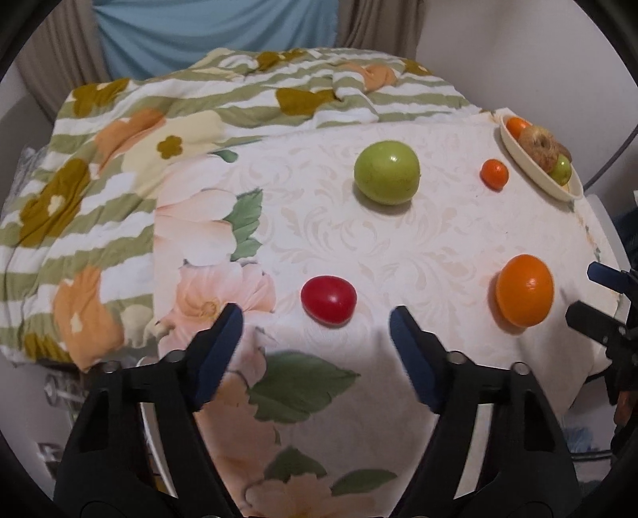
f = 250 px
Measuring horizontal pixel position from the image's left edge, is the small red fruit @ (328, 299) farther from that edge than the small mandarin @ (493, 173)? No.
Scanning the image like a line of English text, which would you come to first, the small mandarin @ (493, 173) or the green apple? The green apple.
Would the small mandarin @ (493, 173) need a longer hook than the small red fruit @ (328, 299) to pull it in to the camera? Yes.
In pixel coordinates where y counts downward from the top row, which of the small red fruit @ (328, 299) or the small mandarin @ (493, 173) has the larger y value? The small red fruit.
